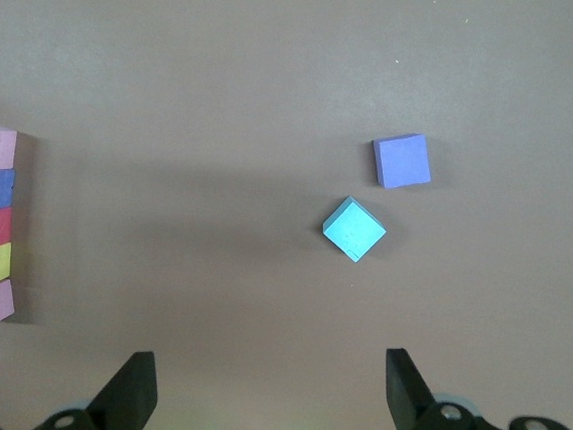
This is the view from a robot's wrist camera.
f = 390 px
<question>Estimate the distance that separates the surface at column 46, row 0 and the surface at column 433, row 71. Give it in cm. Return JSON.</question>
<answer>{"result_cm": 54.7}</answer>
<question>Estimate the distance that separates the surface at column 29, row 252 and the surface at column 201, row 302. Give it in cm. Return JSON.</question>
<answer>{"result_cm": 28.8}</answer>
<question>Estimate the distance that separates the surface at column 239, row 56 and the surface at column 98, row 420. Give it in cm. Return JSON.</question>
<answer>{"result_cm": 51.2}</answer>
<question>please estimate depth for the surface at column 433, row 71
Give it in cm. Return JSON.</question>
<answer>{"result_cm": 52.2}</answer>
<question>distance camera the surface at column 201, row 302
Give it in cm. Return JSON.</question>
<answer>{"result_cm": 62.0}</answer>
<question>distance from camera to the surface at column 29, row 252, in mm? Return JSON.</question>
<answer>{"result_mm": 633}</answer>
